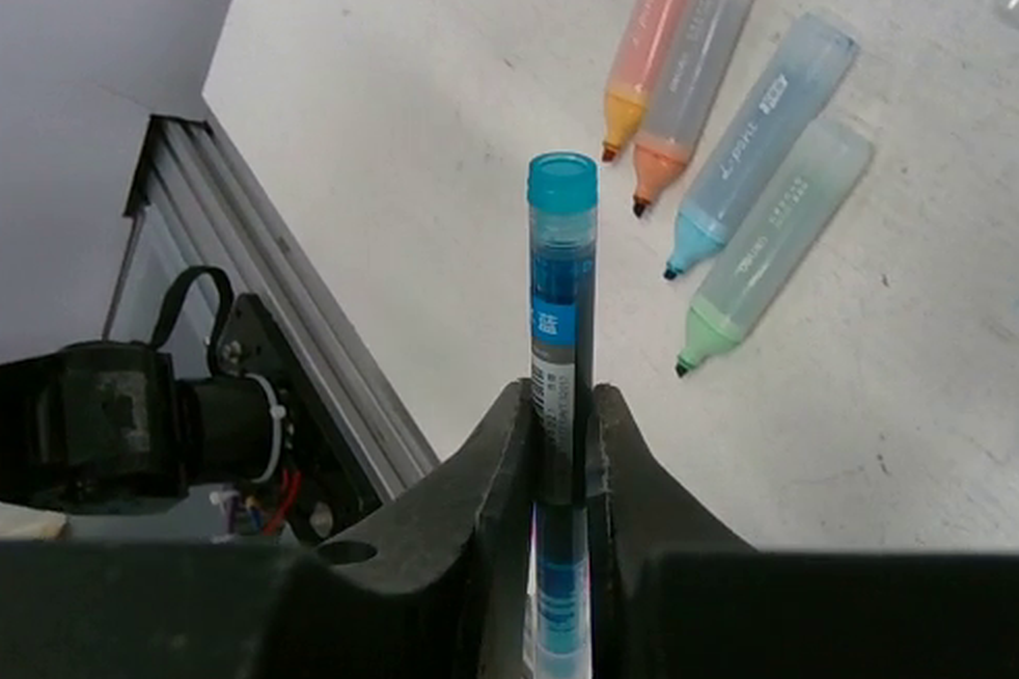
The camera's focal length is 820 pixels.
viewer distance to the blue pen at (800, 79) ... 262 millimetres
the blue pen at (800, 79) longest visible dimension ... 99 millimetres
